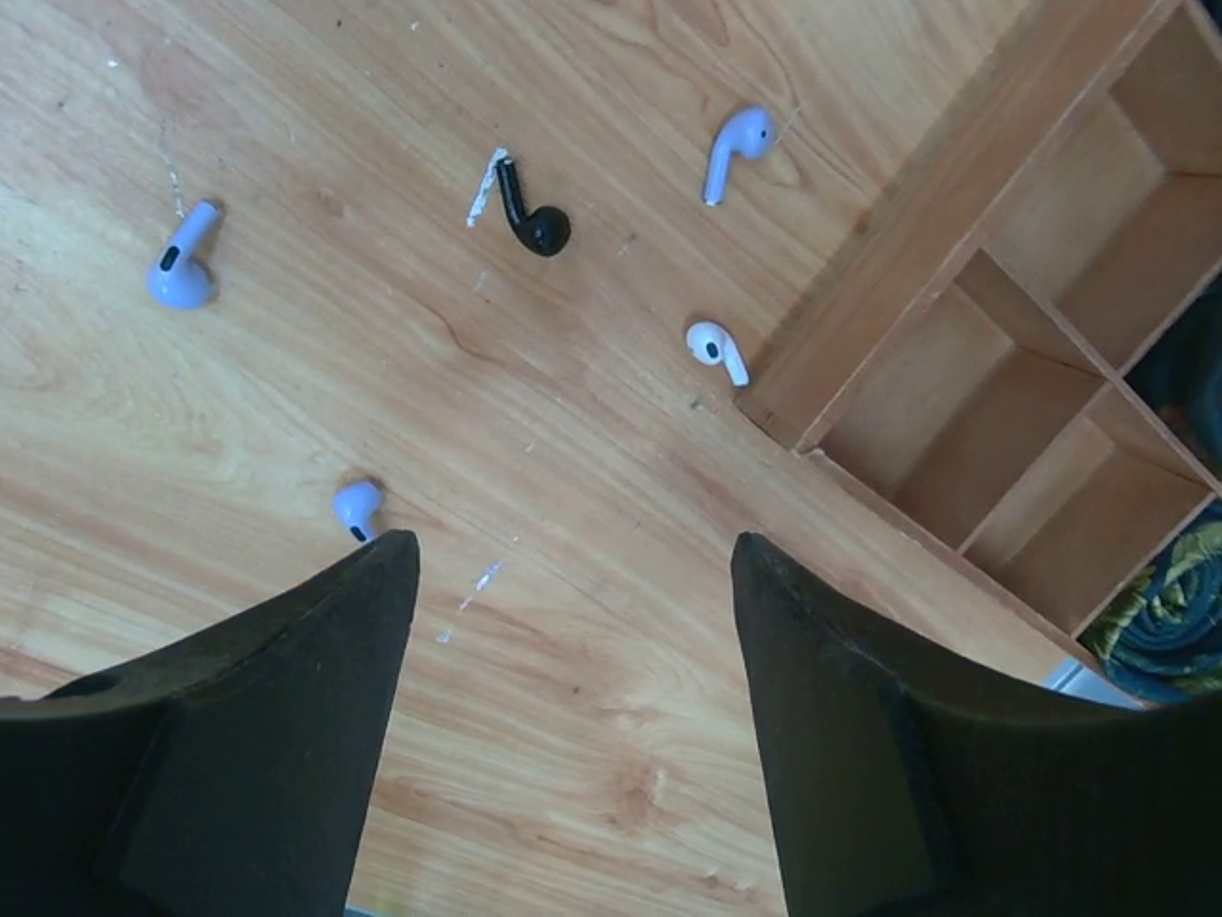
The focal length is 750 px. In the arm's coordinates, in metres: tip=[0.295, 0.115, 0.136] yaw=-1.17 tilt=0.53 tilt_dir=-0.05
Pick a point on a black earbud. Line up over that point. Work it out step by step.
Black earbud: at (545, 230)
Where the gripper would land: (500, 376)
Offset right in the picture ≈ 0.016 m
Offset up in the picture ≈ 0.050 m
Picture right, in the arm's axes = (cos(yaw), sin(yaw)) = (cos(-1.17), sin(-1.17)) = (0.390, -0.921)
Picture up, in the arm's axes = (-sin(yaw), cos(yaw)) = (0.921, 0.390)
Move = offset right × picture right + offset up × picture up = 0.016 × (0.390, -0.921) + 0.050 × (0.921, 0.390) = (0.052, 0.005) m
Goal = tip + move = (0.295, 0.115) + (0.052, 0.005) = (0.347, 0.120) m
Length of the move = √(0.052² + 0.005²) = 0.052 m
Lined up already (within 0.02 m)? 0.052 ≥ 0.02, so no
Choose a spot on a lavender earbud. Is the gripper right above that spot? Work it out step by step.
Lavender earbud: at (180, 285)
Where the gripper would land: (500, 376)
Offset right in the picture ≈ -0.093 m
Offset up in the picture ≈ 0.037 m
Picture right, in the arm's axes = (cos(yaw), sin(yaw)) = (cos(-1.17), sin(-1.17)) = (0.390, -0.921)
Picture up, in the arm's axes = (-sin(yaw), cos(yaw)) = (0.921, 0.390)
Move = offset right × picture right + offset up × picture up = -0.093 × (0.390, -0.921) + 0.037 × (0.921, 0.390) = (-0.002, 0.100) m
Goal = tip + move = (0.295, 0.115) + (-0.002, 0.100) = (0.293, 0.215) m
Length of the move = √((-0.002)² + 0.100²) = 0.100 m
Lined up (within 0.02 m)? 0.100 ≥ 0.02, so no
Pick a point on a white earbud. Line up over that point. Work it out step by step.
White earbud: at (711, 342)
Where the gripper would land: (500, 376)
Offset right in the picture ≈ 0.075 m
Offset up in the picture ≈ 0.010 m
Picture right, in the arm's axes = (cos(yaw), sin(yaw)) = (cos(-1.17), sin(-1.17)) = (0.390, -0.921)
Picture up, in the arm's axes = (-sin(yaw), cos(yaw)) = (0.921, 0.390)
Move = offset right × picture right + offset up × picture up = 0.075 × (0.390, -0.921) + 0.010 × (0.921, 0.390) = (0.038, -0.065) m
Goal = tip + move = (0.295, 0.115) + (0.038, -0.065) = (0.333, 0.050) m
Length of the move = √(0.038² + (-0.065)²) = 0.075 m
Lined up already (within 0.02 m)? 0.075 ≥ 0.02, so no
